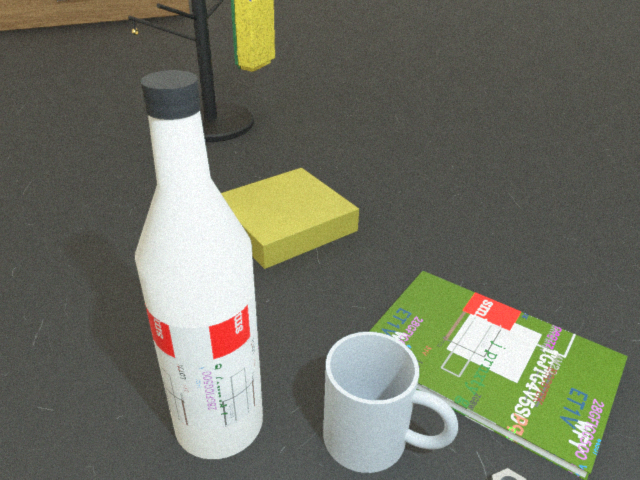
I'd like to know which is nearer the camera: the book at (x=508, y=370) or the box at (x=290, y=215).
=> book
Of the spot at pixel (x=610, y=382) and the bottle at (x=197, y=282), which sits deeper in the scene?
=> spot at pixel (x=610, y=382)
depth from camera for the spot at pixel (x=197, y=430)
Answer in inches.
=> 16.4
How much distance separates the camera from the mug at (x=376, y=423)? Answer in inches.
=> 15.5
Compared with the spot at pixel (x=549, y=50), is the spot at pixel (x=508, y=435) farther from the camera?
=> no
